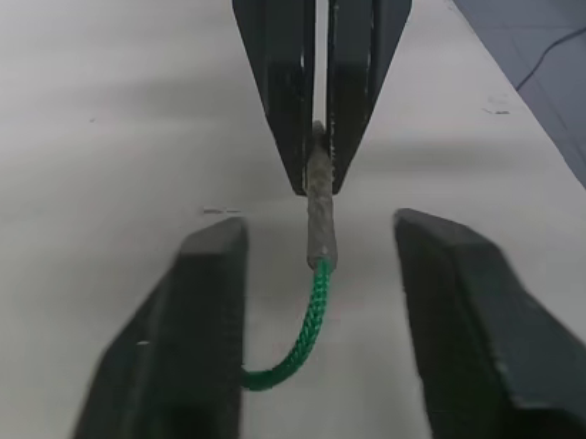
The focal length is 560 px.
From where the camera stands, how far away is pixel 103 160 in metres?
0.16

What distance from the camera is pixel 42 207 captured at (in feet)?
0.50

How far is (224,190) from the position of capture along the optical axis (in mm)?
156

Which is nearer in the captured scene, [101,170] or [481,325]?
[481,325]

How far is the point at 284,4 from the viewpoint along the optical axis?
10.5 cm

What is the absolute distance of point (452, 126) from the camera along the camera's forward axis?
0.18m

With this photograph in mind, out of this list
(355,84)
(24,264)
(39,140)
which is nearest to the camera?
(355,84)

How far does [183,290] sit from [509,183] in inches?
4.57

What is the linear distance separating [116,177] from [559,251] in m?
0.12

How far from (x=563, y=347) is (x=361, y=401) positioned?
60 millimetres

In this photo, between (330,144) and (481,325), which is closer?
(481,325)

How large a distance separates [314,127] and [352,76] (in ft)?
0.05

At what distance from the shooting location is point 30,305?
0.13m

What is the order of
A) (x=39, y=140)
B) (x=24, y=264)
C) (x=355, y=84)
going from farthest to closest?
(x=39, y=140) → (x=24, y=264) → (x=355, y=84)

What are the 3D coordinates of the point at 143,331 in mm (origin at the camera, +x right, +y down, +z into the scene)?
(-19, 14, 71)

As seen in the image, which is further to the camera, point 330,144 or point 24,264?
point 24,264

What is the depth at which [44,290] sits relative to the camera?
13.5cm

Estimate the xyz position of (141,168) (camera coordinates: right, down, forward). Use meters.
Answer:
(-0.044, -0.015, 0.162)

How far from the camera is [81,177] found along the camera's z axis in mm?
159

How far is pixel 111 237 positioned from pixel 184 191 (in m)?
0.02

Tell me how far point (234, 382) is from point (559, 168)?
129 millimetres

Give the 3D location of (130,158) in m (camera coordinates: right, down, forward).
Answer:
(-0.048, -0.018, 0.164)

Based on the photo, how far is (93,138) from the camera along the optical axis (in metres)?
0.17
